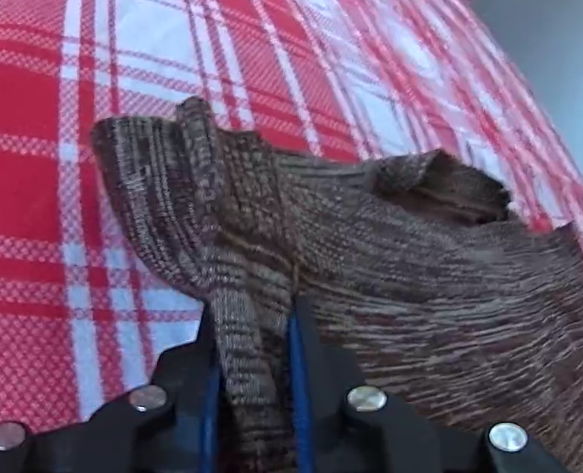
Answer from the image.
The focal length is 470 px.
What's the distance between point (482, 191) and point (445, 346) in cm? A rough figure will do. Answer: Around 14 cm.
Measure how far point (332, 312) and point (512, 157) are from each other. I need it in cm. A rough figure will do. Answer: Straight line: 42 cm.
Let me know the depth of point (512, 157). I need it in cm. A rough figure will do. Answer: Close to 48 cm.
